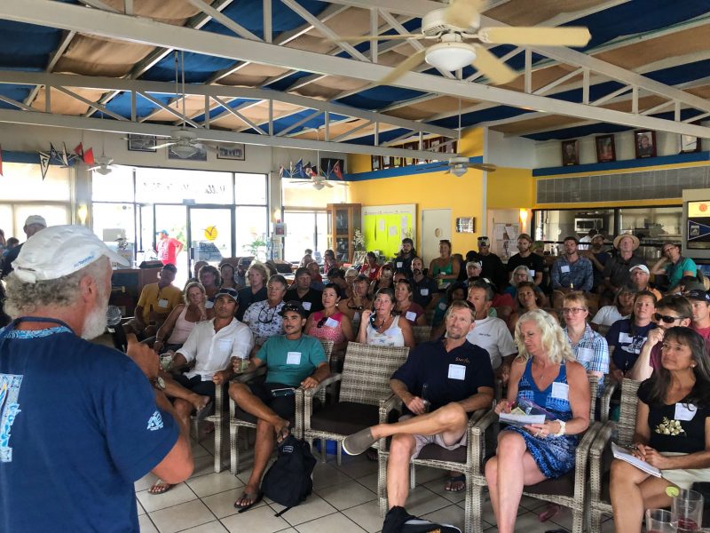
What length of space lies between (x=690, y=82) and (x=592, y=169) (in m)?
3.70

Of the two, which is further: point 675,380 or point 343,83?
point 343,83

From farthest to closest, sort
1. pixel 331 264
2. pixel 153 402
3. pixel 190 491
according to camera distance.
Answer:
pixel 331 264 > pixel 190 491 > pixel 153 402

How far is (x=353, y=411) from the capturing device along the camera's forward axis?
354cm

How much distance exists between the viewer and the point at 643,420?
105 inches

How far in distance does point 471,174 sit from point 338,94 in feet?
12.9

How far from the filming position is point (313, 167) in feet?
45.4

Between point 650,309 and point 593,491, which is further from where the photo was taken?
point 650,309

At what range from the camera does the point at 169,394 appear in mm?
3709

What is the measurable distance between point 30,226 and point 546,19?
5767 mm

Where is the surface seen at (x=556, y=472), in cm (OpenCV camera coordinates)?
(102, 104, 270)

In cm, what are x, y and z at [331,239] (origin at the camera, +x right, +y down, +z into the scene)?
(-61, -71, 1388)

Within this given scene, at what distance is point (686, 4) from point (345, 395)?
14.7 feet

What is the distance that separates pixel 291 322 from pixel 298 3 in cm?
289

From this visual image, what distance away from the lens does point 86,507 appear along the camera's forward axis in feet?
3.99

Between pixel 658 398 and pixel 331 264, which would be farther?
pixel 331 264

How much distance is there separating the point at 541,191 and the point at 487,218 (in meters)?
1.87

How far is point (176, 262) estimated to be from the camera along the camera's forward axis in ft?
38.9

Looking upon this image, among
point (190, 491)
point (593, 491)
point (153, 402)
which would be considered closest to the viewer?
point (153, 402)

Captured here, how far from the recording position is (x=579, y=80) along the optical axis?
287 inches

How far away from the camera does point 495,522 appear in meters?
3.02

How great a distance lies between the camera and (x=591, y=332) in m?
3.52

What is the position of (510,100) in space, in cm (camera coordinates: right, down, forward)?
(172, -183, 587)
